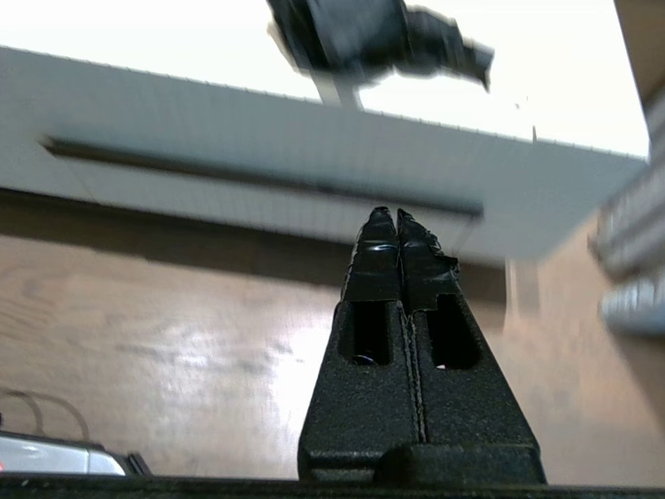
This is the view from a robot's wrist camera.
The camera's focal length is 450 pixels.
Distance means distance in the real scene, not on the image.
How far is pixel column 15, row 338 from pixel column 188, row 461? About 35.5cm.
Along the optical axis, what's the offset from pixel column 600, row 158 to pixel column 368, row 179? About 9.2cm.
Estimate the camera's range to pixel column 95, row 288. About 79.5cm.
